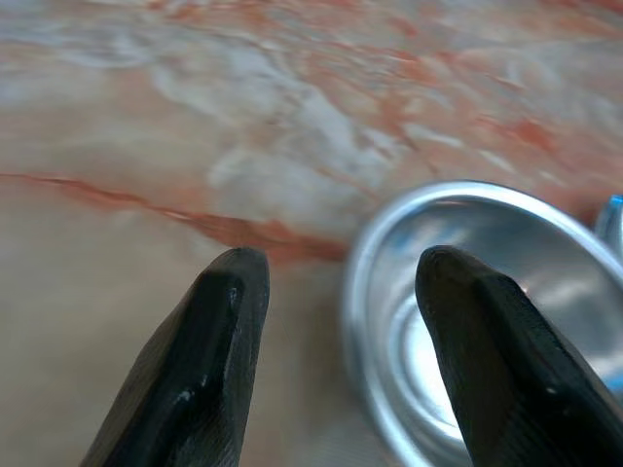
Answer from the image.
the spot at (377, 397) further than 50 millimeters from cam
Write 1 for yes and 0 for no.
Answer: 1
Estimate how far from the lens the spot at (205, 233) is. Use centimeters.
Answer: Roughly 17.8 centimeters from the viewpoint.
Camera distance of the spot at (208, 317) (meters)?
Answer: 0.065 meters, roughly.
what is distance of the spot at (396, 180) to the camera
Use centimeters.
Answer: 21.7 centimeters or so.
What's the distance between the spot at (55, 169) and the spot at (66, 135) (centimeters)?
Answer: Best guess: 2.3 centimeters.
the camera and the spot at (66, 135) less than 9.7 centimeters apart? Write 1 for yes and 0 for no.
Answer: 0
